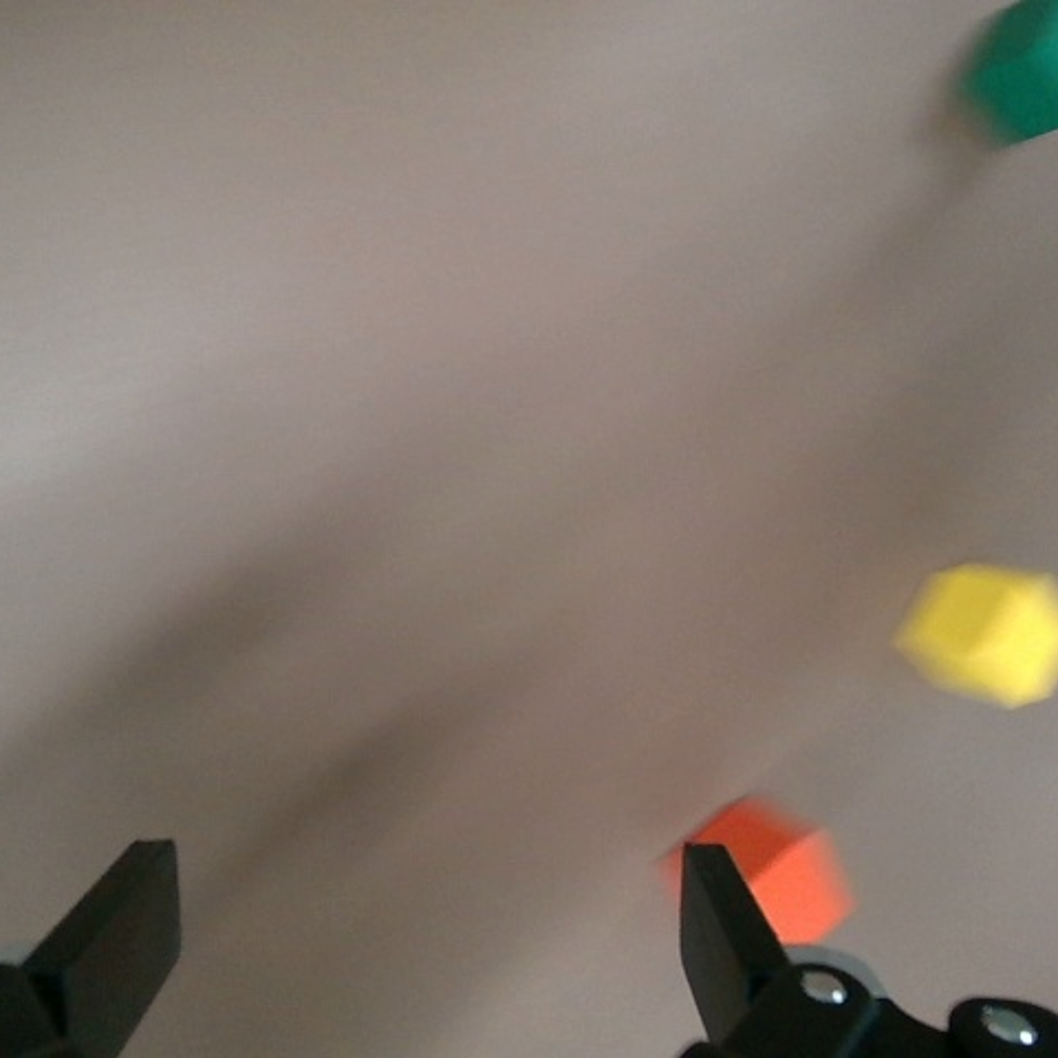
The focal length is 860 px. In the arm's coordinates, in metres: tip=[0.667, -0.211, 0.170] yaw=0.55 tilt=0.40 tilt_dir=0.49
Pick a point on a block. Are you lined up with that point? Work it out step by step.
Block: pixel (992, 633)
Where the gripper would land: (281, 655)
Offset right in the image ~ 0.349 m
Offset up in the image ~ -0.022 m (as if seen from straight overhead; perspective puts the point's pixel above the landing spot)
Image right, in the arm's axes = (cos(yaw), sin(yaw)) = (cos(0.55), sin(0.55)) = (0.853, 0.523)
Image up, in the arm's axes = (-sin(yaw), cos(yaw)) = (-0.523, 0.853)
Move = offset right * image right + offset up * image up = 0.349 * (0.853, 0.523) + (-0.022) * (-0.523, 0.853) = (0.309, 0.164) m
Goal = tip + move = (0.667, -0.211) + (0.309, 0.164) = (0.976, -0.047) m
Length of the move = sqrt(0.309**2 + 0.164**2) = 0.350 m
Lined up (within 0.02 m)? 0.350 >= 0.02, so no
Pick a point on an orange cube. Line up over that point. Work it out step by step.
Orange cube: pixel (785, 858)
Where the gripper would land: (281, 655)
Offset right in the image ~ 0.207 m
Offset up in the image ~ -0.106 m
Image right, in the arm's axes = (cos(yaw), sin(yaw)) = (cos(0.55), sin(0.55)) = (0.853, 0.523)
Image up, in the arm's axes = (-sin(yaw), cos(yaw)) = (-0.523, 0.853)
Move = offset right * image right + offset up * image up = 0.207 * (0.853, 0.523) + (-0.106) * (-0.523, 0.853) = (0.232, 0.018) m
Goal = tip + move = (0.667, -0.211) + (0.232, 0.018) = (0.899, -0.193) m
Length of the move = sqrt(0.232**2 + 0.018**2) = 0.233 m
Lined up before moving (within 0.02 m)? 0.233 >= 0.02, so no
